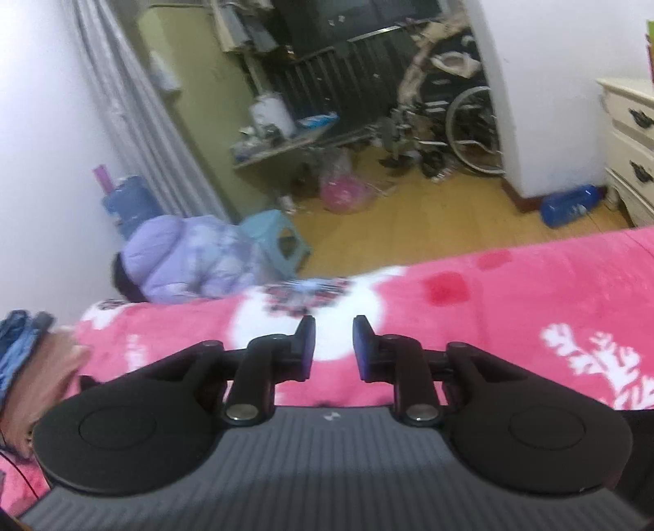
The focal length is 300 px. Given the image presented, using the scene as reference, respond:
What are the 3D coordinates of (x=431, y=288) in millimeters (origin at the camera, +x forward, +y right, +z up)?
(300, 101, -32)

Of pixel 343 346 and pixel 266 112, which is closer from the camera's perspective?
pixel 343 346

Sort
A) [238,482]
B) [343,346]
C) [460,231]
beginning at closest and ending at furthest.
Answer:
[238,482], [343,346], [460,231]

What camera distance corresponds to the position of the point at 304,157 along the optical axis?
2541 mm

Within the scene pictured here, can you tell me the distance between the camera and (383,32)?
214.0 centimetres

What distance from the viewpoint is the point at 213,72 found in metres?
1.650

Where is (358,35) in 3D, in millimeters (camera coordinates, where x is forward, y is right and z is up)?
(2243, 231, 2015)

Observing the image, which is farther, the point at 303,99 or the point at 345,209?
the point at 303,99

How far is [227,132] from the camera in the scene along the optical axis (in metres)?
1.740

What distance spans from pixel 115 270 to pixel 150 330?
0.614 m

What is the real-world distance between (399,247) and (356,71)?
201.6cm

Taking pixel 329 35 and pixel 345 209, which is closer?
pixel 345 209

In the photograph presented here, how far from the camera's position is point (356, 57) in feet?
7.678

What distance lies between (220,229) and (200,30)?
1660mm

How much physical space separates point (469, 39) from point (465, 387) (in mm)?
1499

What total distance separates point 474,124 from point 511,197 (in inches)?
17.60

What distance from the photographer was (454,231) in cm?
121.5

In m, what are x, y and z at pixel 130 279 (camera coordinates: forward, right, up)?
(0.785, -0.620, -0.069)

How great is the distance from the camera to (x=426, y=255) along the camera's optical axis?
117.0cm

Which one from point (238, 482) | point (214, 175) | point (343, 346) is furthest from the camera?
point (214, 175)

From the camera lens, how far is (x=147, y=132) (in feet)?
3.938

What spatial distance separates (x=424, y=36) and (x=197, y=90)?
131.9 cm

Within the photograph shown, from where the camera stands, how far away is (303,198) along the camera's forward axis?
2.109 metres
